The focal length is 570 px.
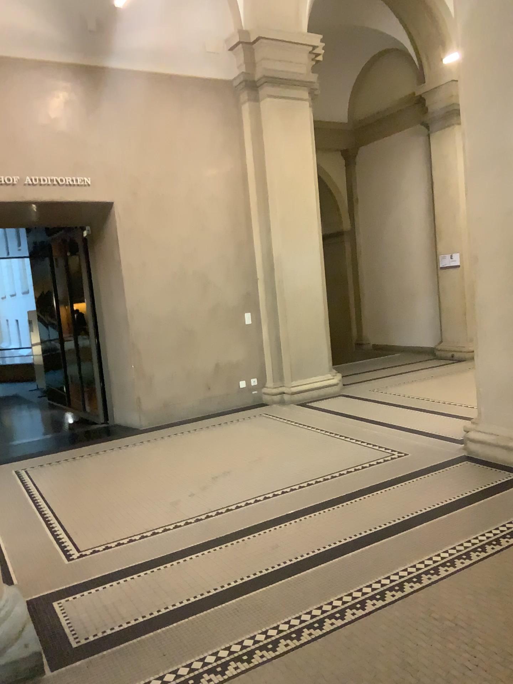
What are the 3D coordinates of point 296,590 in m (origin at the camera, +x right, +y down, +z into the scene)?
(0.21, 1.29, 2.88)

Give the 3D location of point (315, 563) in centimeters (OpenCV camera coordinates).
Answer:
(33, 126, 313)

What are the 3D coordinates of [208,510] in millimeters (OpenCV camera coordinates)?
(-334, 1251, 4055)

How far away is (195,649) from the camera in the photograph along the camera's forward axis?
2.48m

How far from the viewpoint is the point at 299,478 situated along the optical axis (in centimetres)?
454

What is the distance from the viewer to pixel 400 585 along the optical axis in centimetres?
283

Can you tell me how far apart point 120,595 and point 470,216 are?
12.4ft

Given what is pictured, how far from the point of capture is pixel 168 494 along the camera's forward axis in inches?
175

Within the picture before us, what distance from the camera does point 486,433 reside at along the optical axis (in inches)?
180

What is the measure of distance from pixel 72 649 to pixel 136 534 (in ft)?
4.01

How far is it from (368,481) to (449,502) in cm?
69

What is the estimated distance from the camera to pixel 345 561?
10.3 feet

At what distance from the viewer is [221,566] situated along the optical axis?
10.5 ft

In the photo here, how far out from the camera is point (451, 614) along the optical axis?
257 centimetres

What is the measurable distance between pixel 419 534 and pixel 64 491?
2.84 meters

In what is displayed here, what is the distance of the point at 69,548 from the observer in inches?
142
